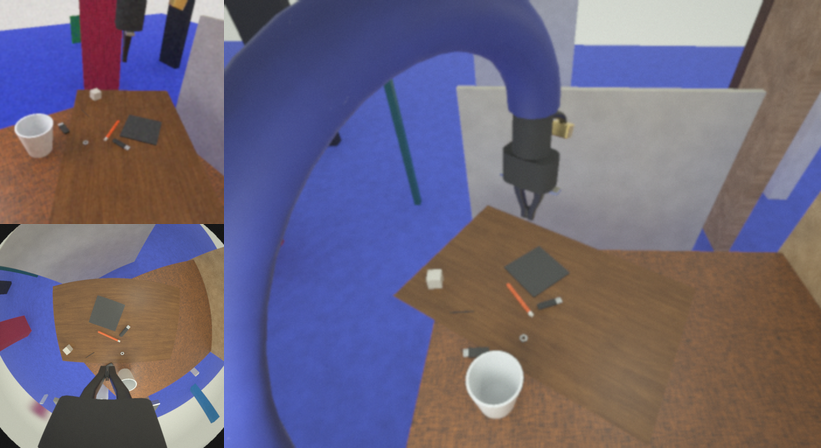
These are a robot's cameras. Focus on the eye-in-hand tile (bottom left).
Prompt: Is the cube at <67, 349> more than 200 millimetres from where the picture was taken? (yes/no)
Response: yes

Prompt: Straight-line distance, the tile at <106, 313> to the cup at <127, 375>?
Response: It's about 26.3 centimetres.

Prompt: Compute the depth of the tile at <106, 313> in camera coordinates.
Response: I'd estimate 32.4 centimetres.

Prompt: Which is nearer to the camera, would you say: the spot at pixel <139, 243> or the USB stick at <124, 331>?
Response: The USB stick at <124, 331>, it seems.

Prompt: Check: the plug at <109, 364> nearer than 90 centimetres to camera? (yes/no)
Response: yes

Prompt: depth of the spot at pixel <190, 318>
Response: Its depth is about 32.7 centimetres.

